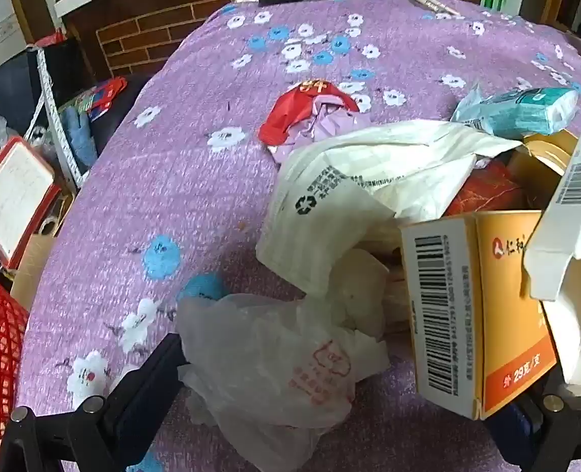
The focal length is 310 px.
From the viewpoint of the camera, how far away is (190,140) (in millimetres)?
182

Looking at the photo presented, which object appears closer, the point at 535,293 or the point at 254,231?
the point at 535,293

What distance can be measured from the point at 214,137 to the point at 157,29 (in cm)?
80.7

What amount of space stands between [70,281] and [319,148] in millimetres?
139

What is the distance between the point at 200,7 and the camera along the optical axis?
623mm

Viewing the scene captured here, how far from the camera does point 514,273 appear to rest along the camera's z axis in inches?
2.14

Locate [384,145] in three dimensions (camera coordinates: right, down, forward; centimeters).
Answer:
(3.5, -3.5, 11.0)

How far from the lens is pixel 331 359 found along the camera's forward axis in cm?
7.5

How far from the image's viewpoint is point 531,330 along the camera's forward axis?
0.178 feet

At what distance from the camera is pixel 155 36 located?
707 mm

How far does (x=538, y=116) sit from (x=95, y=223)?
0.781 feet

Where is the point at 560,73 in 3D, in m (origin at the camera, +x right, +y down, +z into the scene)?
(0.355, -0.229, 0.256)

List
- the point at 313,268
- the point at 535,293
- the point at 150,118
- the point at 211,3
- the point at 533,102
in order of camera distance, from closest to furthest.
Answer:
the point at 535,293 → the point at 313,268 → the point at 533,102 → the point at 150,118 → the point at 211,3

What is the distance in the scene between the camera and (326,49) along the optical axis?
249 mm

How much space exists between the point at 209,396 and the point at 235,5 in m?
0.48

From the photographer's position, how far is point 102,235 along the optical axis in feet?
0.48

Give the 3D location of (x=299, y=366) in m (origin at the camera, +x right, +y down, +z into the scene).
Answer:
(0.002, 0.034, 0.076)

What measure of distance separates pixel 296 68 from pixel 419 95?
4.00 inches

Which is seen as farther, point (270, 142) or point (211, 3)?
point (211, 3)

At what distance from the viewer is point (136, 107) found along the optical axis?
0.739 ft

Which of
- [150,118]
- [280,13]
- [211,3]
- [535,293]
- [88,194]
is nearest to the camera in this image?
[535,293]
